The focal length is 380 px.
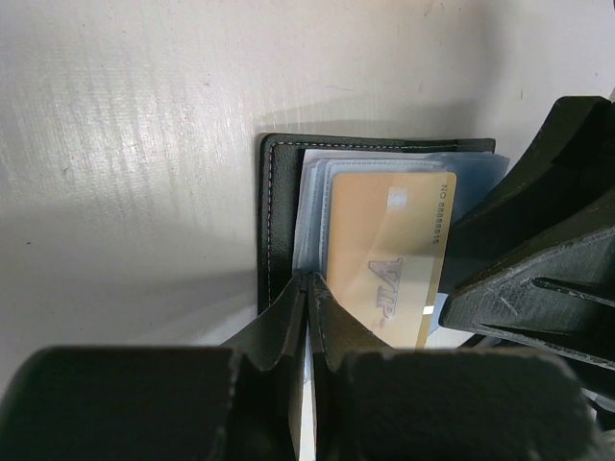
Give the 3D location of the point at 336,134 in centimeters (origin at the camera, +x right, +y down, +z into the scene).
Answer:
(1.1, -4.0, 14.8)

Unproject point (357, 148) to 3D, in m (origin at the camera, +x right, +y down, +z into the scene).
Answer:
(0.019, -0.034, 0.145)

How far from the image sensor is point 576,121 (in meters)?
0.162

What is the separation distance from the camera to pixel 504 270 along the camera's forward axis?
128 millimetres

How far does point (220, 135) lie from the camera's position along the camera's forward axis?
0.382 ft

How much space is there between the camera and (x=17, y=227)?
0.088 meters

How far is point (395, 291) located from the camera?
15.2 cm

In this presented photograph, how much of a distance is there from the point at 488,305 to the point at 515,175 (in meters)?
0.067

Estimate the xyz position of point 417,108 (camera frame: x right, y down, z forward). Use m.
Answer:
(0.051, -0.061, 0.179)

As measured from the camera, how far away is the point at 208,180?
0.383 ft

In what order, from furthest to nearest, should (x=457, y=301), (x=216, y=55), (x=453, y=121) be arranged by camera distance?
1. (x=453, y=121)
2. (x=457, y=301)
3. (x=216, y=55)

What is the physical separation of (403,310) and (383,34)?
4.51 inches

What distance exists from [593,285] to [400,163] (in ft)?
0.271

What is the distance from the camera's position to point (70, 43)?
0.087 m

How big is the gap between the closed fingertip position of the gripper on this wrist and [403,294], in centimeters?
4.1

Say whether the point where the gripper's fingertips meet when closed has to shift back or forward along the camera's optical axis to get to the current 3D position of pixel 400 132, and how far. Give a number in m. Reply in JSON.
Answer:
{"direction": "forward", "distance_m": 0.024}

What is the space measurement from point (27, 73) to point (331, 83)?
0.094 m

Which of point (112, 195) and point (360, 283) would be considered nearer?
point (112, 195)

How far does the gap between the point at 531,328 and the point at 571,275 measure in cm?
2.4

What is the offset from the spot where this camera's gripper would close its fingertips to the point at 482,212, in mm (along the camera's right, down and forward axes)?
(74, -27, 6)

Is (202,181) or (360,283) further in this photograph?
(360,283)

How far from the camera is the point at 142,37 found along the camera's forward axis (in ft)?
0.318

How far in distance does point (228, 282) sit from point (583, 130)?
16.0 centimetres

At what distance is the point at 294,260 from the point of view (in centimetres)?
13.8

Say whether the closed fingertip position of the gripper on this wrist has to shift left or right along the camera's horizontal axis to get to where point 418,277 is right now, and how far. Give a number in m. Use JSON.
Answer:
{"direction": "right", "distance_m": 0.046}

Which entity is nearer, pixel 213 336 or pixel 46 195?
pixel 46 195

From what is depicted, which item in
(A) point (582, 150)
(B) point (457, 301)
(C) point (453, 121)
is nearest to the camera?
(B) point (457, 301)
